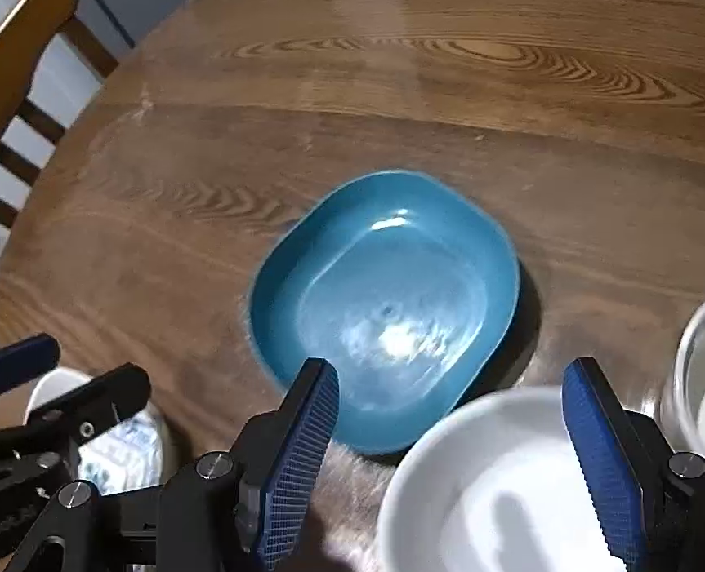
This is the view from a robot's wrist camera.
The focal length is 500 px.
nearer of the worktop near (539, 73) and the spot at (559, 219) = The spot at (559, 219).
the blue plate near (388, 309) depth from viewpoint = 10.0 inches.
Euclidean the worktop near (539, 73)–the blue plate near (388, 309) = 7.3 inches.
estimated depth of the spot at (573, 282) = 9.1 inches.
